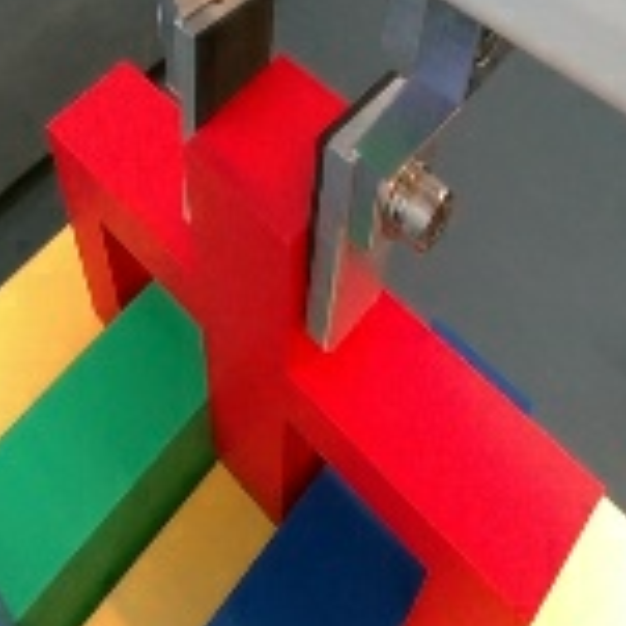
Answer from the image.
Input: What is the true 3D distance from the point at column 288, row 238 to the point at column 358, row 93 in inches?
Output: 10.6 inches
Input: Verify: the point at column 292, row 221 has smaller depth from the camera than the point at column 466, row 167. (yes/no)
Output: Yes
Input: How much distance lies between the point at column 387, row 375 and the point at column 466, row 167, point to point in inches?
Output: 8.9 inches
